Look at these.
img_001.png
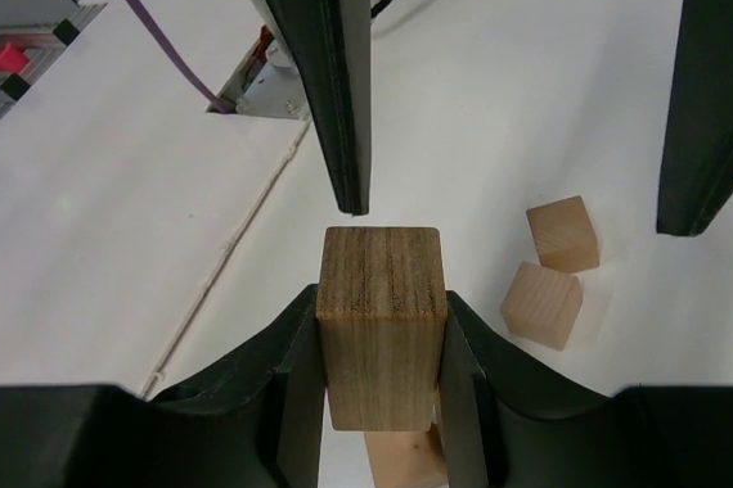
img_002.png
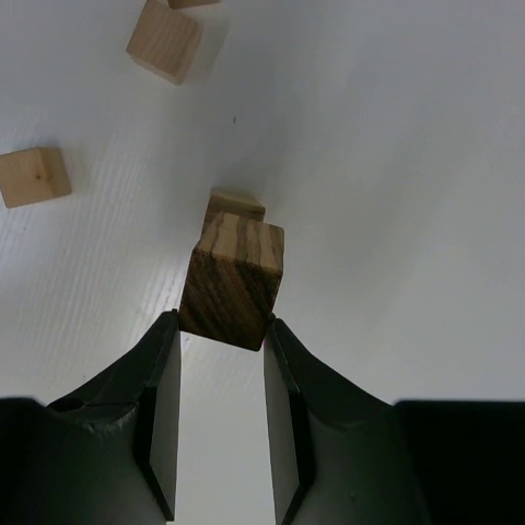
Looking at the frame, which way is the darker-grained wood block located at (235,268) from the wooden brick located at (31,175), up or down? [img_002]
down
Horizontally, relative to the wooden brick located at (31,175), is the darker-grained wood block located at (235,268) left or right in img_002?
right
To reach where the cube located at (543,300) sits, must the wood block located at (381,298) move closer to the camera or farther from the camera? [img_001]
farther
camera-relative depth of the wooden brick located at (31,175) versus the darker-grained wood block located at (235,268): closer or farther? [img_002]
farther
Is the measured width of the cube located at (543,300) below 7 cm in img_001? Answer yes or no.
yes
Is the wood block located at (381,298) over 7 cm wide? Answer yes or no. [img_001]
no
